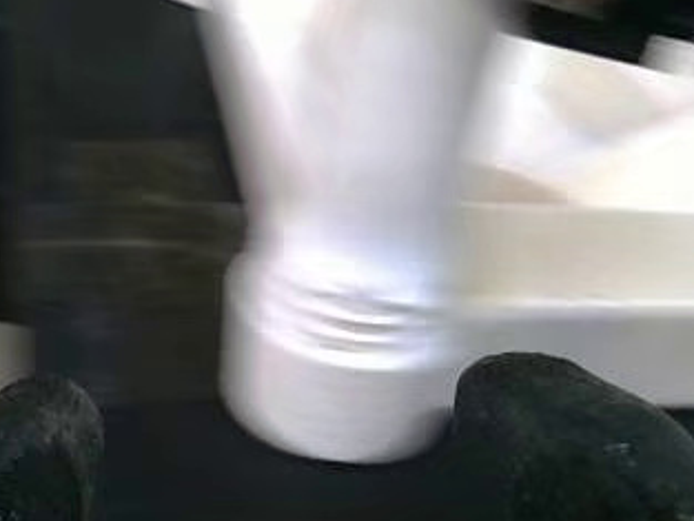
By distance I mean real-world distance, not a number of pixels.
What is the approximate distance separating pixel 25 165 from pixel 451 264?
185 mm

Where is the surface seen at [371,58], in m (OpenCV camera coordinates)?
(0.004, -0.038, 0.175)

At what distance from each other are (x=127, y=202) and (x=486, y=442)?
242 mm

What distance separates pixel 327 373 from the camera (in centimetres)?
21.7

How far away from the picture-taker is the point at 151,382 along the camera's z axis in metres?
0.244

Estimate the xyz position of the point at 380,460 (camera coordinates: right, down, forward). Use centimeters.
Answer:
(0.8, 5.1, 23.2)

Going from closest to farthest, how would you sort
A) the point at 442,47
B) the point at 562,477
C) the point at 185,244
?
the point at 562,477 → the point at 442,47 → the point at 185,244

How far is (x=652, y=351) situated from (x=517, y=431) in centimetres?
15.6

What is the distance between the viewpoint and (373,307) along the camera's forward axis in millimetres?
209

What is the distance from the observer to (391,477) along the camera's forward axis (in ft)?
0.752

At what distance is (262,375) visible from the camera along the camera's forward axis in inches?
8.95

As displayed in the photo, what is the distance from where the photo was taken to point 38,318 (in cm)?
25.8

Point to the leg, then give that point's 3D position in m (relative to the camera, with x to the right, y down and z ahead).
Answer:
(349, 320), at (0.000, 0.014, 0.211)

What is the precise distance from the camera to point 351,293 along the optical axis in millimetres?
209

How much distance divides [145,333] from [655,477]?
0.205 metres

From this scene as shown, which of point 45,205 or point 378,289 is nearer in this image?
point 378,289

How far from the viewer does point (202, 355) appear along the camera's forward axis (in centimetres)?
25.4

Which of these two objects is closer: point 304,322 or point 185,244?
point 304,322
